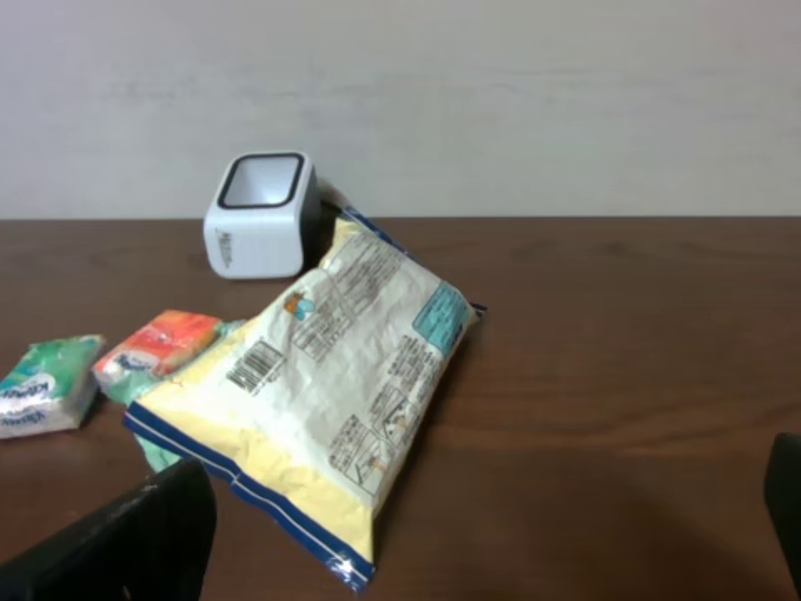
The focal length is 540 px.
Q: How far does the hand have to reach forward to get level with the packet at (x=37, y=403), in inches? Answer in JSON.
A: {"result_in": 7.8}
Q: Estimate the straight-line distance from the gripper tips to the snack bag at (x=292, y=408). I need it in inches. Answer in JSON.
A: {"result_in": 7.3}
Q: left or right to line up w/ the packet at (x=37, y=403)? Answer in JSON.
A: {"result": "left"}
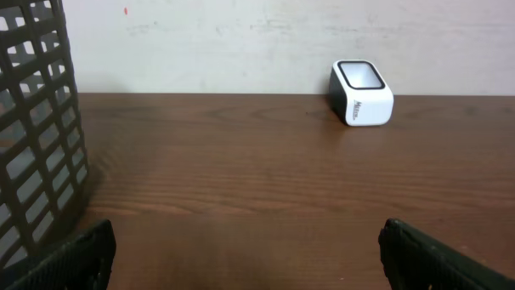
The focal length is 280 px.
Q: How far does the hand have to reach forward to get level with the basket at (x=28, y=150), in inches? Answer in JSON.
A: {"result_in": 4.7}
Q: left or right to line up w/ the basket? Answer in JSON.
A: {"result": "left"}
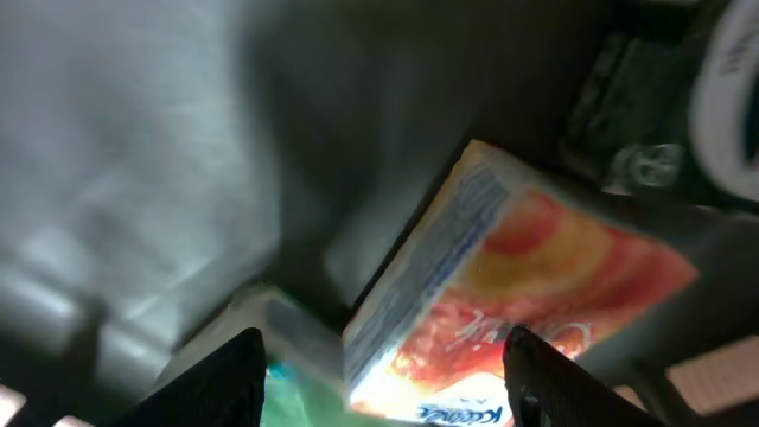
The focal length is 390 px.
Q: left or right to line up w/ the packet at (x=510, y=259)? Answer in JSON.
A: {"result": "right"}
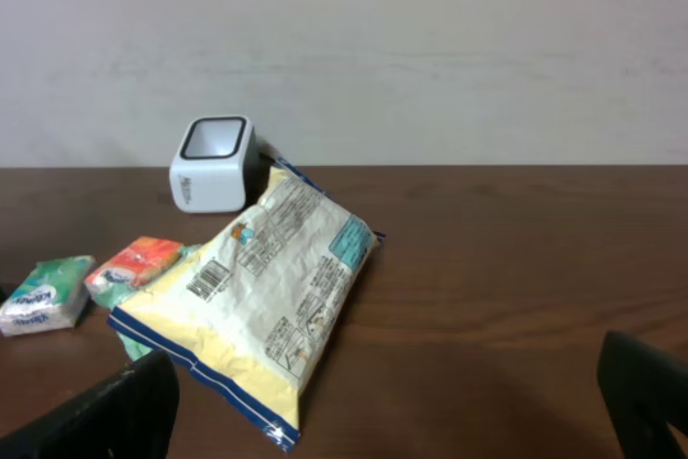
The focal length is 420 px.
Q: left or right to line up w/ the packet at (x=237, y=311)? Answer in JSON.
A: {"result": "left"}
